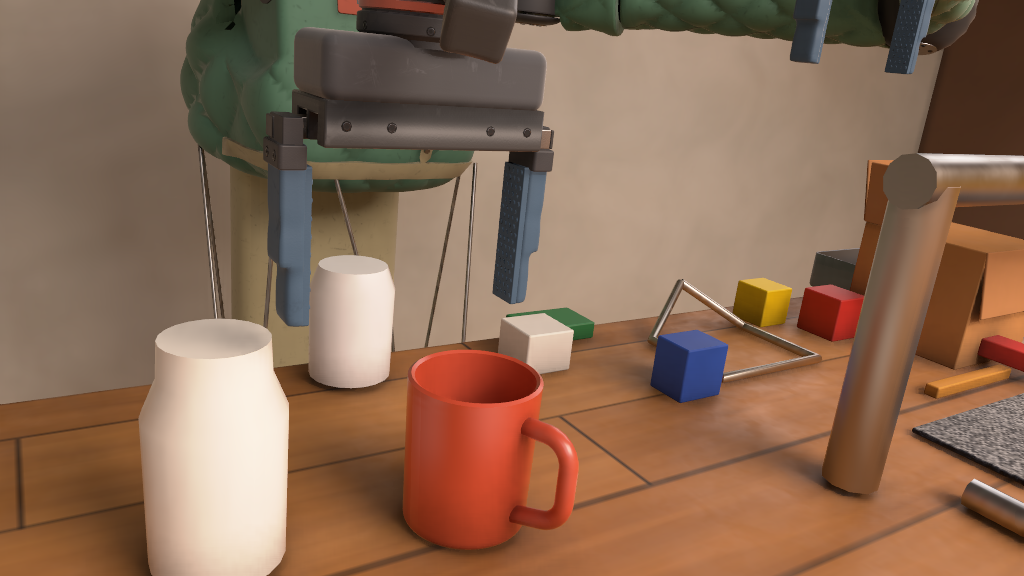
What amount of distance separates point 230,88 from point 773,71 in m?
2.34

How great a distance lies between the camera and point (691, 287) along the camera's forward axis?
2.811 ft

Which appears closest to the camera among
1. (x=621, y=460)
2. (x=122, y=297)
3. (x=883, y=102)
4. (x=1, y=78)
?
(x=621, y=460)

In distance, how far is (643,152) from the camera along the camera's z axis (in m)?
2.65

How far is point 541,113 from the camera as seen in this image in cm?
37.5

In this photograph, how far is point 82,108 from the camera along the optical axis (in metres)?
1.73

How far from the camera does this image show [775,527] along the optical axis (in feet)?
1.65

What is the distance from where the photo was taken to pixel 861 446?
1.751 ft

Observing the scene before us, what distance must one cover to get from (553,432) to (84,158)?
171.4cm

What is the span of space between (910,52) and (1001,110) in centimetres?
318.4

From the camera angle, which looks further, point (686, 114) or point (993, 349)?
point (686, 114)

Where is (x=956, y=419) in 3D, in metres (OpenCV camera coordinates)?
(0.393, 0.116, 0.679)

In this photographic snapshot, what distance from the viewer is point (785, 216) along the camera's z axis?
3.17m

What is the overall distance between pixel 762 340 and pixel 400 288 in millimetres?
1577

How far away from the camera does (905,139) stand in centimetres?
345.3

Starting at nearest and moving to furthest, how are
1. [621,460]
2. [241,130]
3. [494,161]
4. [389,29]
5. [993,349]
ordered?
1. [389,29]
2. [621,460]
3. [993,349]
4. [241,130]
5. [494,161]

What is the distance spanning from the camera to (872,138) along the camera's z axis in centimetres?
332.0

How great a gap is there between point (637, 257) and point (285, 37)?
6.567ft

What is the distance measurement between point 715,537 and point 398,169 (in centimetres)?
69.9

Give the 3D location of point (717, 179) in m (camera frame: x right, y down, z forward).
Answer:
(0.773, -0.408, 2.886)

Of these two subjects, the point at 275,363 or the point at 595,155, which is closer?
the point at 275,363

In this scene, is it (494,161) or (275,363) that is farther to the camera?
(494,161)

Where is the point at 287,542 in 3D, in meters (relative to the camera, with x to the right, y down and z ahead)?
(-0.128, 0.146, 0.439)
